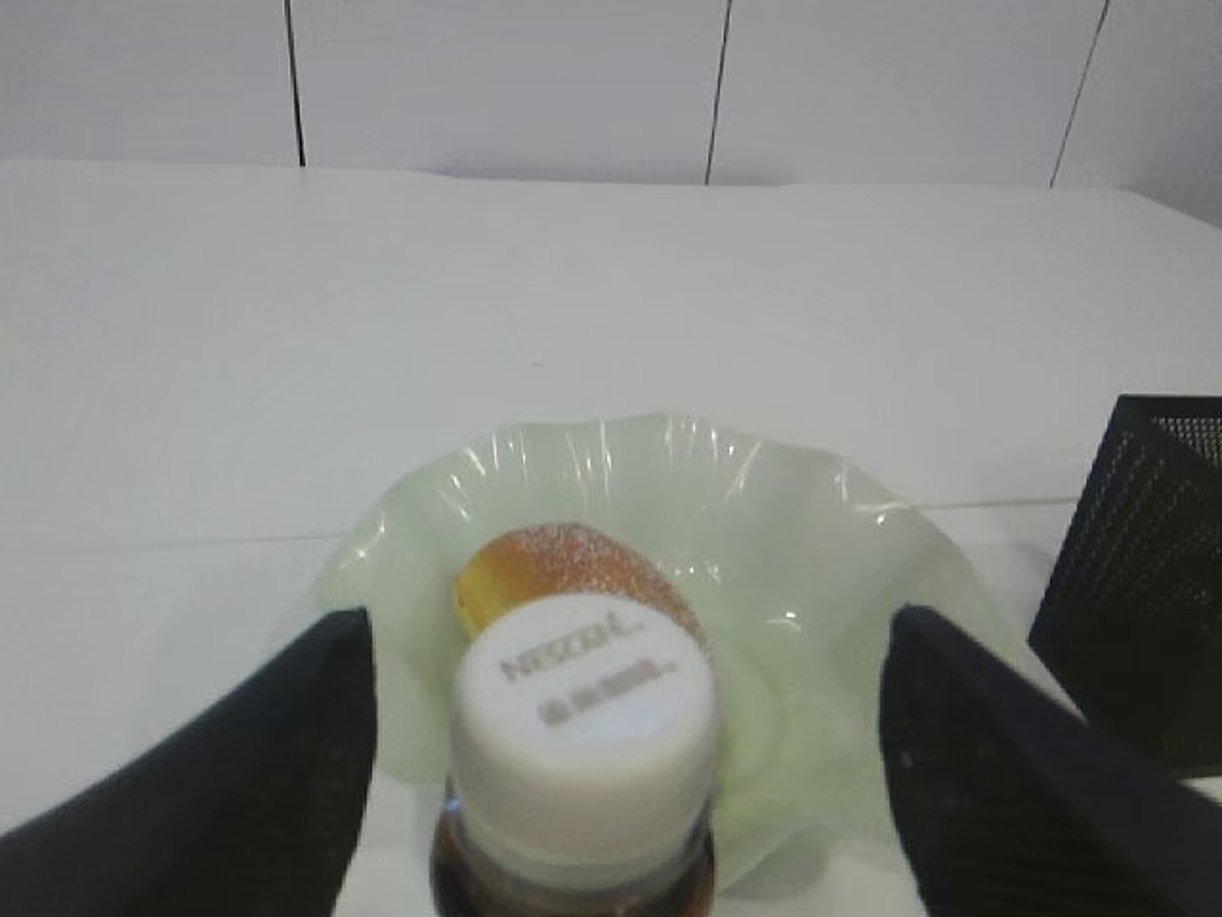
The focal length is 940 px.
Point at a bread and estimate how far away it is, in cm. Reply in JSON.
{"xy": [564, 575], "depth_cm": 28.9}
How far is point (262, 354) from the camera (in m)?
0.545
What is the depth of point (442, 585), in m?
0.332
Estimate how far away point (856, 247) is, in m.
0.807
